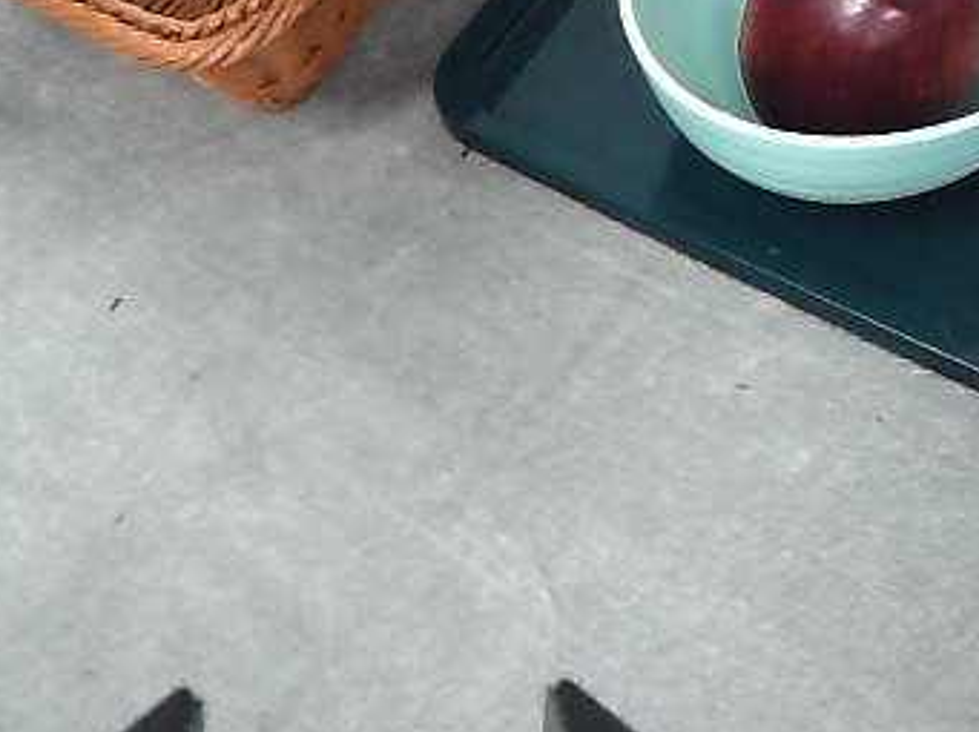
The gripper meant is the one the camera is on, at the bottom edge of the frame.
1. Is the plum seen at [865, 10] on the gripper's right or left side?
Right
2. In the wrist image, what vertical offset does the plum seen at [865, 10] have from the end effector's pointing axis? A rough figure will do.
Up by 5 centimetres
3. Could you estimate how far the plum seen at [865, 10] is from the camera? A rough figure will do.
32 centimetres
